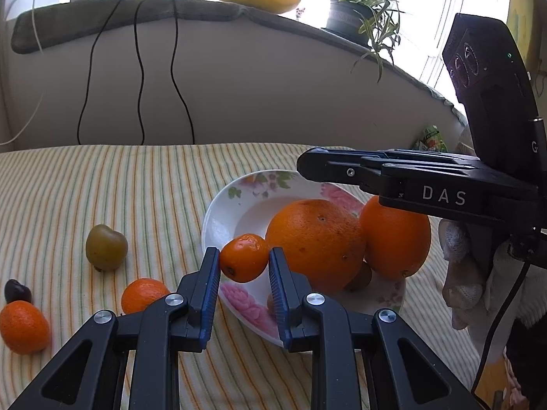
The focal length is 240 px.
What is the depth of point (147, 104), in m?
0.373
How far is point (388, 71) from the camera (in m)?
0.474
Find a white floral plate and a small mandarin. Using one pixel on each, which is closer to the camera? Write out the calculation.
White floral plate: at (245, 190), depth ≈ 20.9 cm
Small mandarin: at (244, 257), depth ≈ 10.8 cm
Depths: 10.8 < 20.9
Closer: small mandarin
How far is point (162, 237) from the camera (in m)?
0.185
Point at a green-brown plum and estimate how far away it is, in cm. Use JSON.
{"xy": [106, 247], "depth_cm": 14.0}
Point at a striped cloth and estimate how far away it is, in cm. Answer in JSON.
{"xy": [101, 183], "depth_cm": 20.9}
